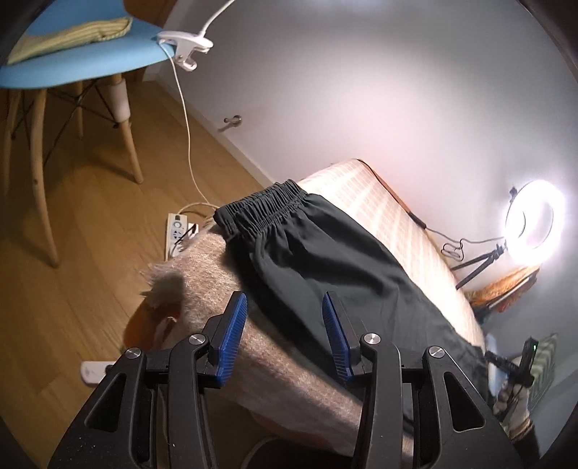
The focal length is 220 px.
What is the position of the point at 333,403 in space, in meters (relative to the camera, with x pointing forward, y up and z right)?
(0.136, -0.124, 0.037)

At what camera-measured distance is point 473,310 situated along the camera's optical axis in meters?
0.53

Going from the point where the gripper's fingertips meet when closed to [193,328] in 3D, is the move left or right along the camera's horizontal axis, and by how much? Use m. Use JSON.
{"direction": "left", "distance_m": 0.062}

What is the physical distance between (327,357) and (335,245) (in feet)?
0.32

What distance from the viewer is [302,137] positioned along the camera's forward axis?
2.123 feet

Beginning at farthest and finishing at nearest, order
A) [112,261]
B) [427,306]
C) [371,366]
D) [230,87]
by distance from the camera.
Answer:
[230,87] > [112,261] > [427,306] > [371,366]

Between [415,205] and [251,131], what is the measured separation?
1.943 ft

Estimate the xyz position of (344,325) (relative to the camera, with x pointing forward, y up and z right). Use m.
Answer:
(0.080, -0.032, 0.022)

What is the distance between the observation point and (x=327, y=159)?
64.2 centimetres

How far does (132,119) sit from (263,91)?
1.649 ft

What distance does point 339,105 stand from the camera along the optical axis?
0.55 m

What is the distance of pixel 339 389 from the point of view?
5.63 inches

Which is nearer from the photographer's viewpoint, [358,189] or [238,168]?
[358,189]

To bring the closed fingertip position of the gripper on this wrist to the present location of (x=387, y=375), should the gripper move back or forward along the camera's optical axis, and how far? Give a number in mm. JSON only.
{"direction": "back", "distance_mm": 78}

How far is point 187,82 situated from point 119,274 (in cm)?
87.1

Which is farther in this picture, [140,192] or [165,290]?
[140,192]

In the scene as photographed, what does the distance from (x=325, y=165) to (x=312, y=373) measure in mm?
617

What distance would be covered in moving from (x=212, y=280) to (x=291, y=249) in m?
0.07

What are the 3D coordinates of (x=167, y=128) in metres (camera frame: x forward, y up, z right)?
(0.682, 0.424, -0.446)

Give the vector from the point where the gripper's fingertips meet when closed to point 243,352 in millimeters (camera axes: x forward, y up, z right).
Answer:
(1, -37, -27)

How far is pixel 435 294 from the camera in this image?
1.145ft

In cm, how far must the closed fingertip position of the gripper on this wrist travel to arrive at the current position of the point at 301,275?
4.7

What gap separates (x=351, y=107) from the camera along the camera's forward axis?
53.2cm

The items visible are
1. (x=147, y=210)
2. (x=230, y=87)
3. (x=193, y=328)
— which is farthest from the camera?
(x=230, y=87)

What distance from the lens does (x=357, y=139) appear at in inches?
22.39

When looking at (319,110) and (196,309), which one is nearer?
(196,309)

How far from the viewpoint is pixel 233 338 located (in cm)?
8.0
